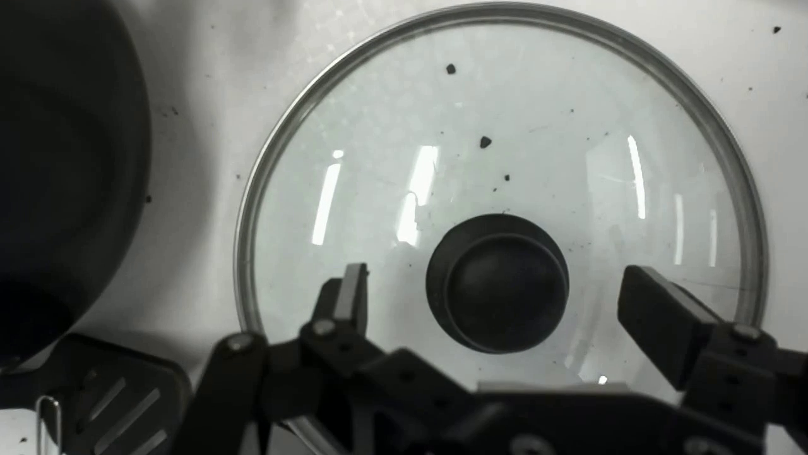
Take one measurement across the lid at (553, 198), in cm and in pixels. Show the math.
True size ~ 24.4 cm
Edges: (249, 184), (759, 208)
Size in the image = sqrt((759 - 249)**2 + (208 - 184)**2) = 511 px
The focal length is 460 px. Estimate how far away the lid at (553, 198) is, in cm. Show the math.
Depth = focal length * true size / size in the image = 460 * 24.4 / 511 = 22.0 cm
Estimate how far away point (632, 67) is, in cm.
21.6
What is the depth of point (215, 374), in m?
0.097
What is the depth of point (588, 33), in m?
0.216
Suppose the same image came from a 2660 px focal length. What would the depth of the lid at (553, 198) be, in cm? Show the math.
Depth = focal length * true size / size in the image = 2660 * 24.4 / 511 = 127.0 cm
